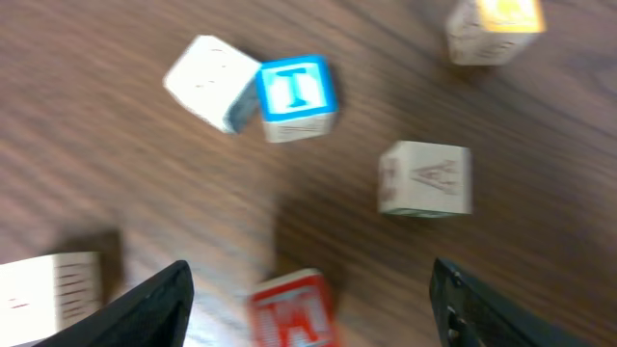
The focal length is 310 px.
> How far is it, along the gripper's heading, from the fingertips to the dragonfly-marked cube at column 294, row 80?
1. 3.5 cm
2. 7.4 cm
2
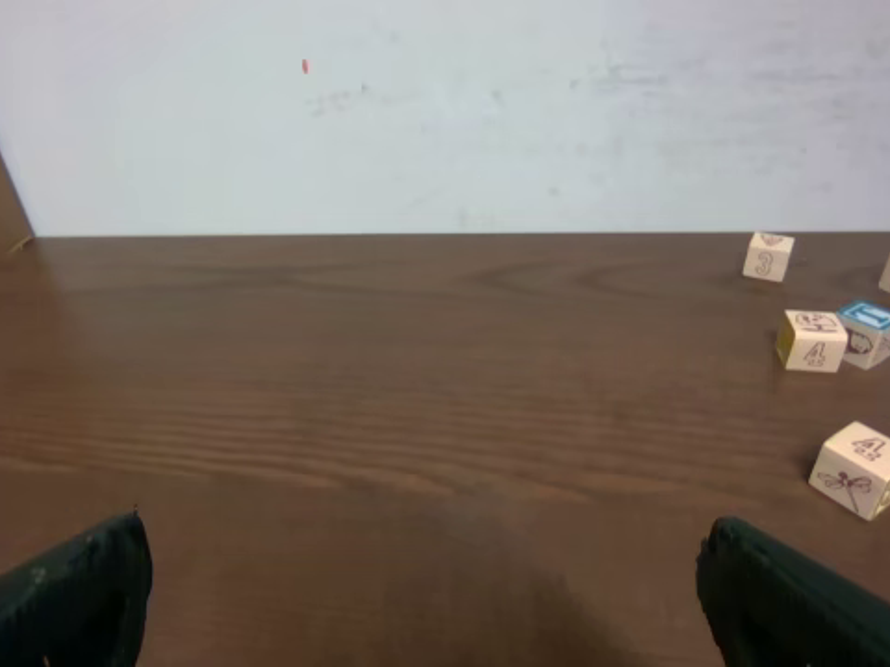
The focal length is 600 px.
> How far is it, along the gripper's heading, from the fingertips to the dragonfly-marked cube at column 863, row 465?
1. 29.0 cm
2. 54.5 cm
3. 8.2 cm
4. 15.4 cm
4
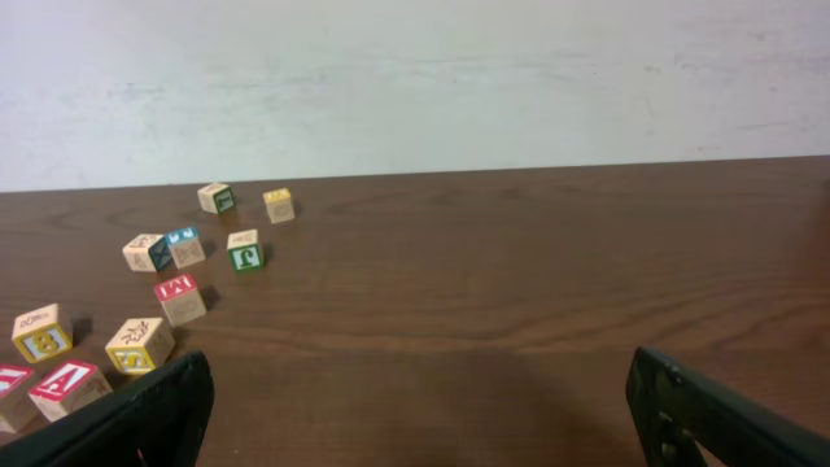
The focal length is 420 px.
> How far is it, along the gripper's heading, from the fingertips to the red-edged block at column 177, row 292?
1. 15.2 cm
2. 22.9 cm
2
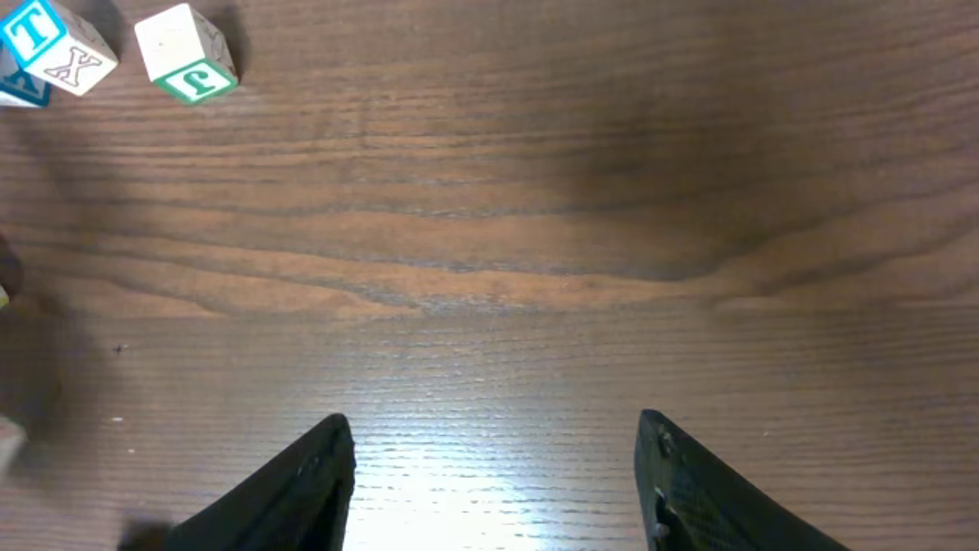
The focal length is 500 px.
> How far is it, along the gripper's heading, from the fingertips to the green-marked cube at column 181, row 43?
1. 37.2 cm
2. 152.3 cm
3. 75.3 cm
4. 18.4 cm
4
